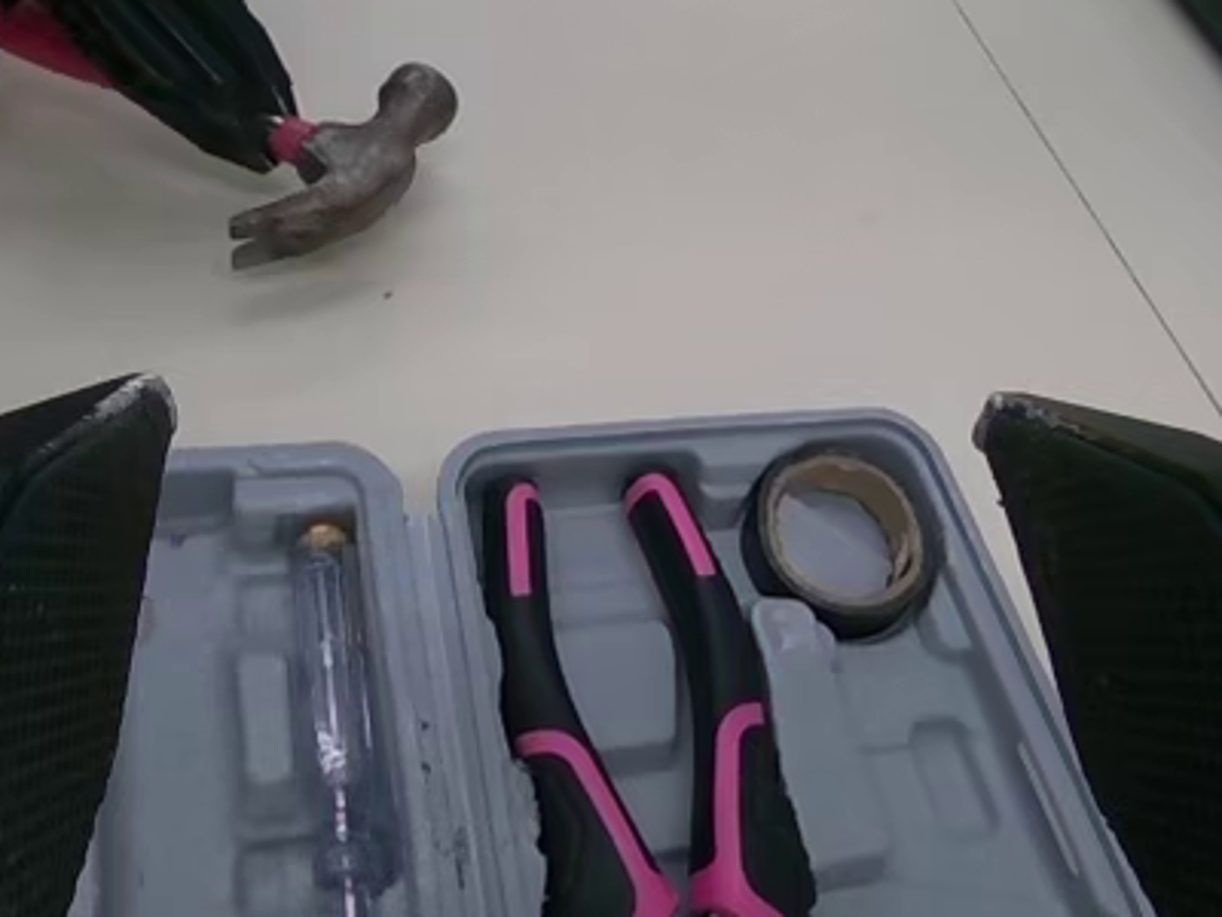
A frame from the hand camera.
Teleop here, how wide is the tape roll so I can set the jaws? 4.3 cm
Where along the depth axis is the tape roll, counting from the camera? 27.2 cm
